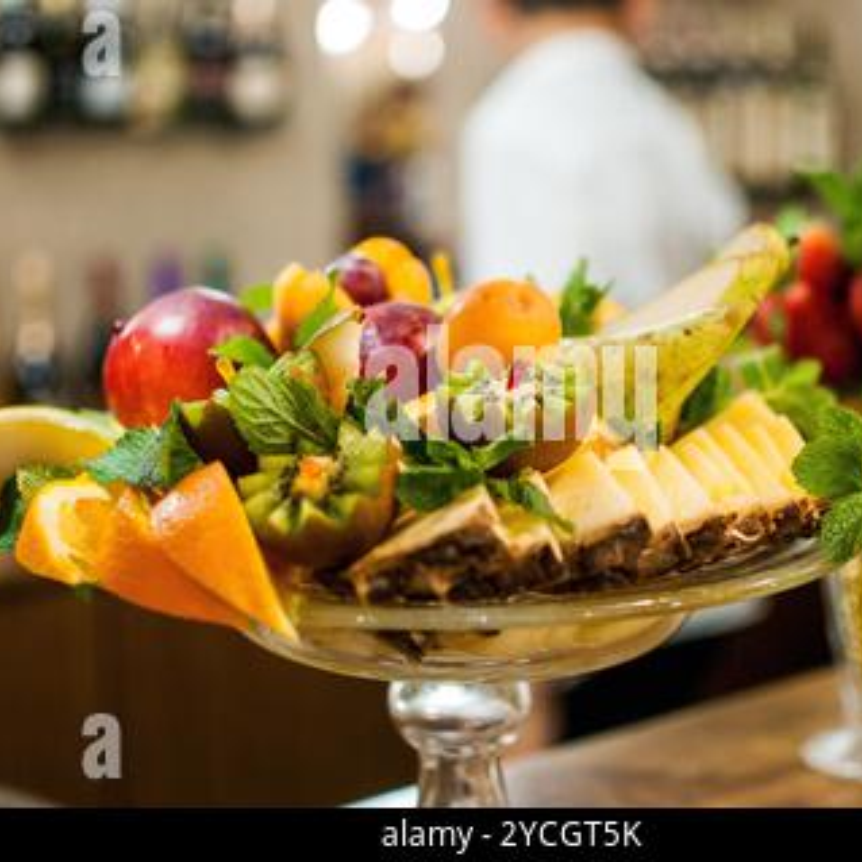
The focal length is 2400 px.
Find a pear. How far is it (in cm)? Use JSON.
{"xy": [679, 333], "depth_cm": 109.7}
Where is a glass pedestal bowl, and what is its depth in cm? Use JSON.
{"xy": [506, 655], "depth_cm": 101.6}
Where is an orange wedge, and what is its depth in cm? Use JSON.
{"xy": [220, 547], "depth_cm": 96.0}
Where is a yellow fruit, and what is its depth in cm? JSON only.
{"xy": [6, 452], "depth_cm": 109.5}
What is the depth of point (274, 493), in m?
0.984
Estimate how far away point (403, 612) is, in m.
0.969
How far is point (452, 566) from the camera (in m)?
0.966
